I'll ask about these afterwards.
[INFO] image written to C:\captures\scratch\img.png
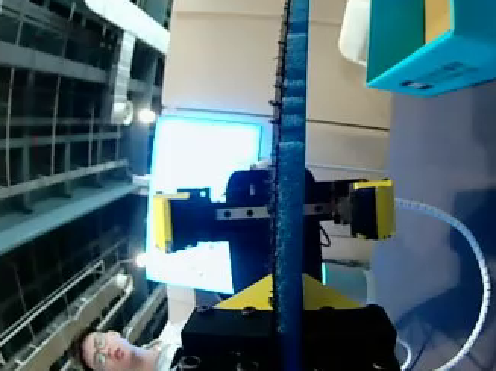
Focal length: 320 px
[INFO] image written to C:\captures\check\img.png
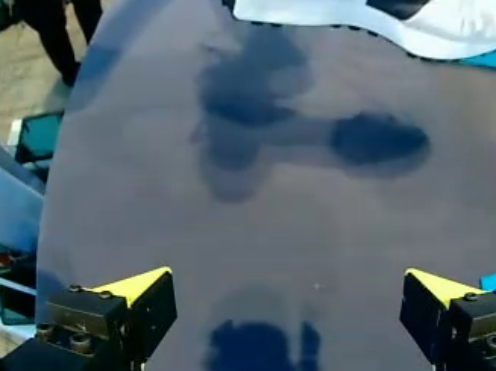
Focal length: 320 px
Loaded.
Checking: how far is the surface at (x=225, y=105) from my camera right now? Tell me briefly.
0.47 m or so.

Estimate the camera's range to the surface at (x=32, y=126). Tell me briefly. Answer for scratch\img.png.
About 4.26 m.

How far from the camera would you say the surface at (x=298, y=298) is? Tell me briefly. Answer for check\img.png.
Depth: 0.37 m.

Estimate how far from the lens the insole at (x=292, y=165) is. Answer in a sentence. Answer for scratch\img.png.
It's 0.08 m away.

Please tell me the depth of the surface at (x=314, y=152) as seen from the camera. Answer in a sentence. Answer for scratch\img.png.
Its depth is about 1.95 m.

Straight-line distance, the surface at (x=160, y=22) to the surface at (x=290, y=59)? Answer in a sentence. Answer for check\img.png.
They're about 0.28 m apart.

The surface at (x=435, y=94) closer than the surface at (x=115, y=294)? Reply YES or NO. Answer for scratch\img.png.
YES

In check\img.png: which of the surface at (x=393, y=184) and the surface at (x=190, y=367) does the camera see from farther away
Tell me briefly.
Probably the surface at (x=393, y=184).

